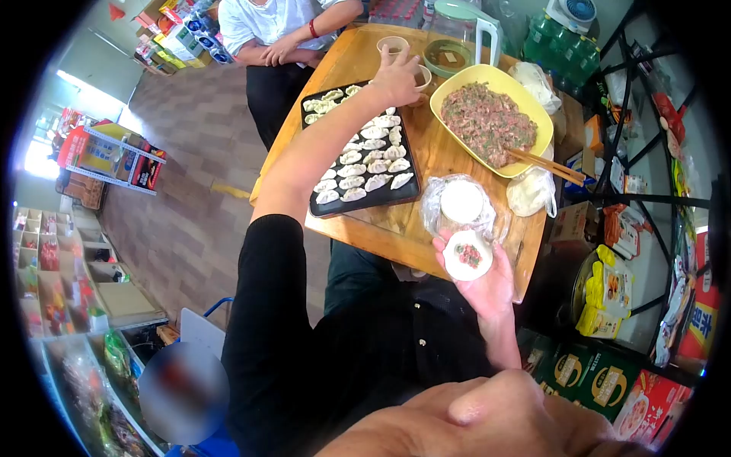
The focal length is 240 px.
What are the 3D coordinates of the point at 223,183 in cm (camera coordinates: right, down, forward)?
(-94.1, -31.6, 125.3)

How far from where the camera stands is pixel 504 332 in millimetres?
326

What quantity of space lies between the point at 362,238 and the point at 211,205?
1.293m

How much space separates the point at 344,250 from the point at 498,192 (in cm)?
37.9

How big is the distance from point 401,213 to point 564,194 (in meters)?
1.196

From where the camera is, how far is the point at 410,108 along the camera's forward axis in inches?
19.02

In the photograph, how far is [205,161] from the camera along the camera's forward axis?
49.72 inches

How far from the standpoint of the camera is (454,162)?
456 mm

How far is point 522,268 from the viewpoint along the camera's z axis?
0.423 m

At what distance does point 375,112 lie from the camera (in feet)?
1.133

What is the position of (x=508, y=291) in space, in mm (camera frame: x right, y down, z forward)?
(208, 88, 302)

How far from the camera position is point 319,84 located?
0.521m

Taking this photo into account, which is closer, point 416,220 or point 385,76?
point 385,76

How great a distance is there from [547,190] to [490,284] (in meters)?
0.223

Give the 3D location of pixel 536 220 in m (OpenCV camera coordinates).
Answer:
(0.364, -0.027, 0.423)

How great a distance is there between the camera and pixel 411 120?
0.482 metres

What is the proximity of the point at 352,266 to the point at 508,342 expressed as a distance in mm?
379

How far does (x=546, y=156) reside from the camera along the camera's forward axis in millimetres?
420

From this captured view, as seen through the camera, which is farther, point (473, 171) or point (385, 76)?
point (473, 171)

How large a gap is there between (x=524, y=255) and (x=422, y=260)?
0.757 ft
